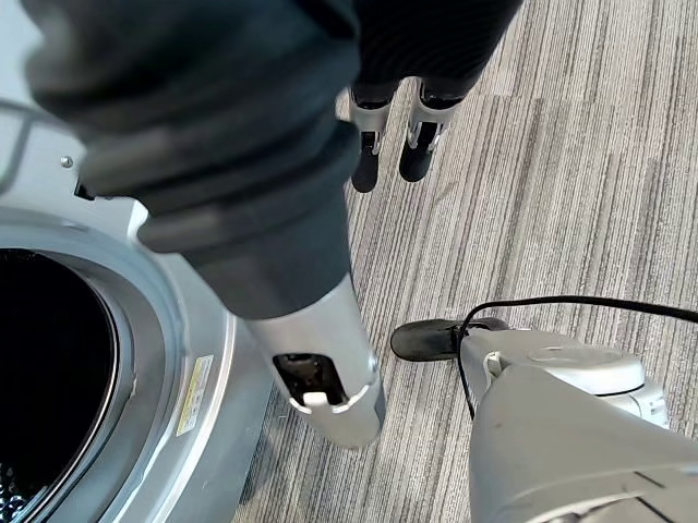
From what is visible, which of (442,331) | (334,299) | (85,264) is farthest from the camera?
(442,331)

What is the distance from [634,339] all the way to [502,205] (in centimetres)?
28.0

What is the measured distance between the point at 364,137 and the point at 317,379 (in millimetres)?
120

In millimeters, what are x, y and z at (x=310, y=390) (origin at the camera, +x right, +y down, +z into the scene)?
(-5, 26, 80)

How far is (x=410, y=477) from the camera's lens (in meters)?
0.53

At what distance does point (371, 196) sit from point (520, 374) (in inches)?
17.88

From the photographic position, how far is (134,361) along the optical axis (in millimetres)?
322

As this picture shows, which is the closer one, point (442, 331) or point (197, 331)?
point (197, 331)

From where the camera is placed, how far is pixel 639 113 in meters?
0.54

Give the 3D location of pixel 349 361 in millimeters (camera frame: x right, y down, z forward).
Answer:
(4, 20, 83)

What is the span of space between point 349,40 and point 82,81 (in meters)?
0.04

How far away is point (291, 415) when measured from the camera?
57.3cm

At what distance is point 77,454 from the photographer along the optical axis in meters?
0.32

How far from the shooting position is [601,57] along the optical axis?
1.836 feet

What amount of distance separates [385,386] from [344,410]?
0.49 meters

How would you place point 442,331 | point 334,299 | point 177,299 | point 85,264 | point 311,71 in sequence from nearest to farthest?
point 311,71, point 334,299, point 85,264, point 177,299, point 442,331

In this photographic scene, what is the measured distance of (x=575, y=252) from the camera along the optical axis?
53.7 cm

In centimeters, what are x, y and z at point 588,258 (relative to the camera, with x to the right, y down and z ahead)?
(39.8, -2.9, 53.4)

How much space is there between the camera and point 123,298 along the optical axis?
0.887ft

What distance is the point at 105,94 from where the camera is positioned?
0.148ft

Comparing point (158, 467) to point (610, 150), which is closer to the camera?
point (158, 467)

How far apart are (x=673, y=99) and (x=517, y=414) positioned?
27.31 inches

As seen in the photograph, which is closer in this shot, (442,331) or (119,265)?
(119,265)
